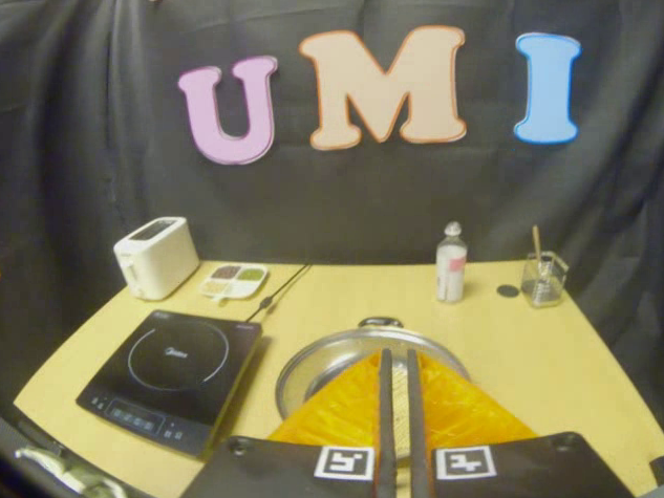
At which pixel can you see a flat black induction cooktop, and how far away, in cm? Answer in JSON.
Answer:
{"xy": [173, 377], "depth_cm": 49.5}

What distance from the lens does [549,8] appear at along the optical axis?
48.8 centimetres

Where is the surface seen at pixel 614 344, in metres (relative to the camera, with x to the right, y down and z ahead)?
(0.909, 0.406, 0.793)

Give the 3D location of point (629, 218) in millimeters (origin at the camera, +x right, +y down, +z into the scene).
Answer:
(866, -78, 701)

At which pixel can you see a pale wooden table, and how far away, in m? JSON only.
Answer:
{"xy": [523, 376], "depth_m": 0.465}

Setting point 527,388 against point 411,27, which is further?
point 411,27

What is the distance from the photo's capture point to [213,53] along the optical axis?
733 mm

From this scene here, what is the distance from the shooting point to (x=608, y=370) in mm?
407

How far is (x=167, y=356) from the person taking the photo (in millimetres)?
545

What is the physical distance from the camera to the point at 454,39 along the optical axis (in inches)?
23.14

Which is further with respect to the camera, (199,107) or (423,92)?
(199,107)

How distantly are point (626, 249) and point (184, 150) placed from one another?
54.33 inches

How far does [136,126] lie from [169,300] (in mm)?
620

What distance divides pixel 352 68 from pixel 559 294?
751 millimetres

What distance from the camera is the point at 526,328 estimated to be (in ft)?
1.90

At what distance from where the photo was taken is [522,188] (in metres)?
0.75

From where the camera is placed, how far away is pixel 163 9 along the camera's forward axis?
0.69 meters

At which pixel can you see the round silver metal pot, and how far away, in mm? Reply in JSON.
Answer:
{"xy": [346, 354], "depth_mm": 537}

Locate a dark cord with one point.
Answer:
[270, 299]

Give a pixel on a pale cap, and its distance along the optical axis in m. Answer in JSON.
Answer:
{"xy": [452, 231], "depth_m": 0.658}

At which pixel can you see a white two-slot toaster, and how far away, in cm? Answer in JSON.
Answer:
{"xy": [157, 257], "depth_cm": 82.5}

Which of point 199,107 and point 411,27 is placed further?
point 199,107

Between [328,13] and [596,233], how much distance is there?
0.99 metres
